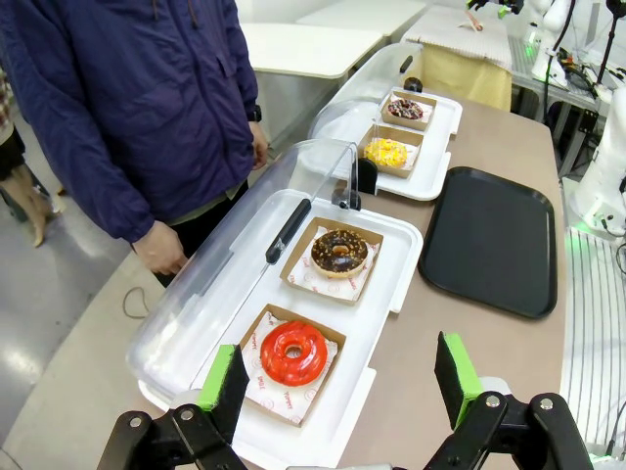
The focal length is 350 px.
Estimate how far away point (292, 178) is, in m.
0.699
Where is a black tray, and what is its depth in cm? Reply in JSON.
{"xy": [490, 245], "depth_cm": 61.2}
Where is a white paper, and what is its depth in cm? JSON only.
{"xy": [290, 401], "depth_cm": 44.6}
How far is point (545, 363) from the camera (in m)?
0.453
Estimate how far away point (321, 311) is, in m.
0.540
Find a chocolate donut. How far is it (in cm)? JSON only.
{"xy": [339, 252], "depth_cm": 58.3}
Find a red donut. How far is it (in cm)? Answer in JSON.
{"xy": [300, 337], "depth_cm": 47.2}
